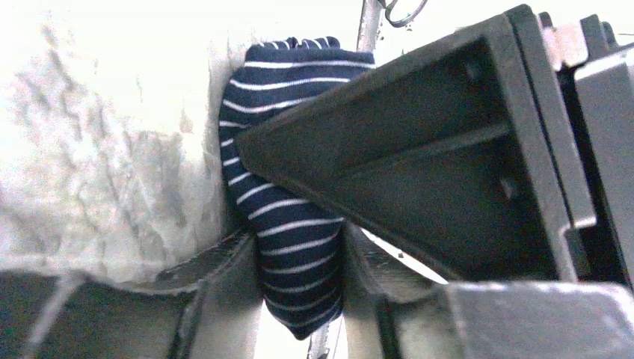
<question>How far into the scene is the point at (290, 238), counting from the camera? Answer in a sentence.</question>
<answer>The z-distance from the camera to the point at (290, 238) is 10.7 cm.</answer>
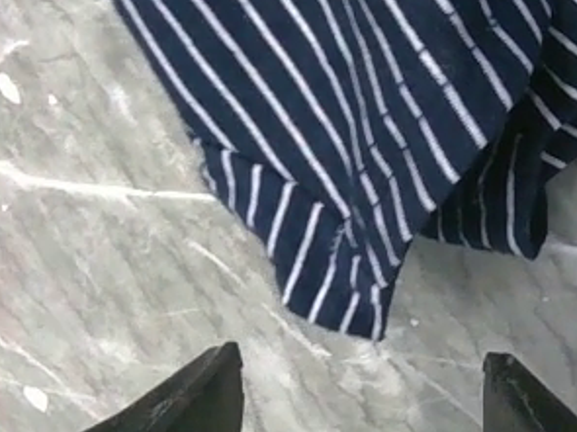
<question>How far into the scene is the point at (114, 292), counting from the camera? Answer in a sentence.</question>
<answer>The z-distance from the camera to the point at (114, 292) is 24.4 cm.</answer>
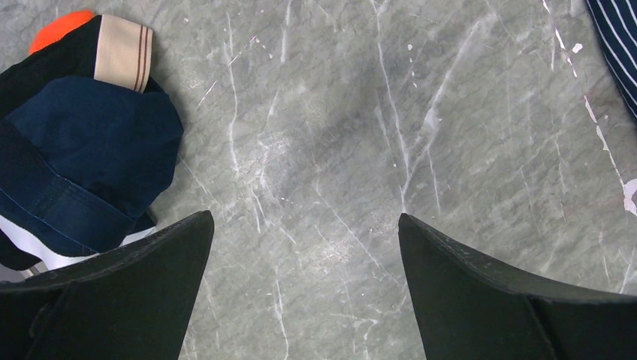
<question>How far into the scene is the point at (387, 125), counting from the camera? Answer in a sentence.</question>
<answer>The z-distance from the camera to the point at (387, 125) is 27.0 cm.</answer>
